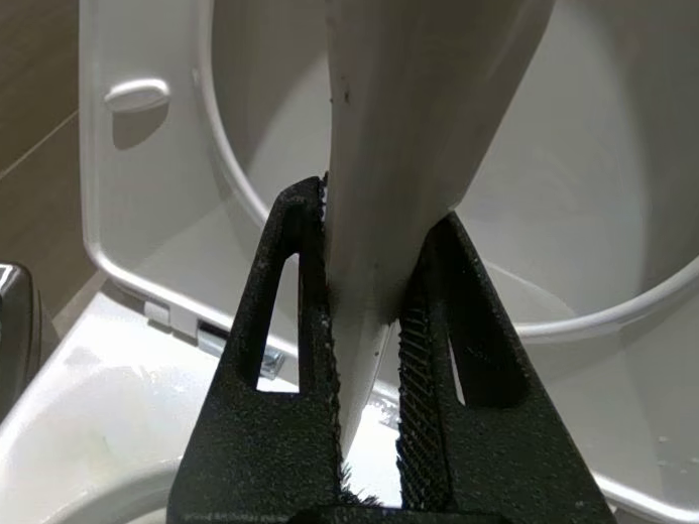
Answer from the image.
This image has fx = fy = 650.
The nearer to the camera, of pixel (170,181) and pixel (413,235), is pixel (413,235).
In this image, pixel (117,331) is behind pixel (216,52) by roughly 5.9 in.
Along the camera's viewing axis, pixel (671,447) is 13.1 in out.
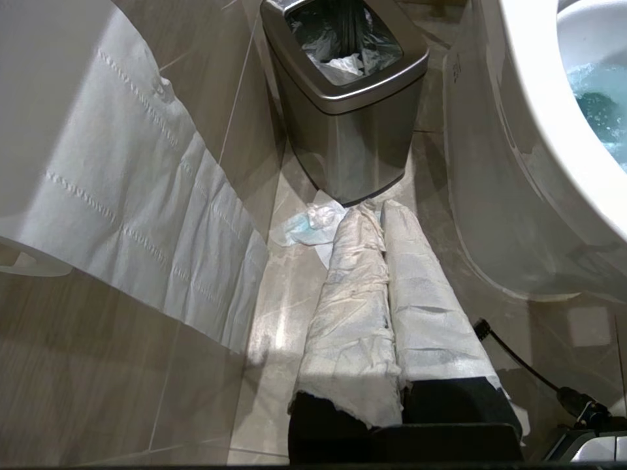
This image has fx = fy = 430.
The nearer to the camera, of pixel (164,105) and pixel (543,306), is pixel (164,105).
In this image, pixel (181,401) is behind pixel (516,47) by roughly 3.5 in.
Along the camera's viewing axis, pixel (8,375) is 10.3 in out.
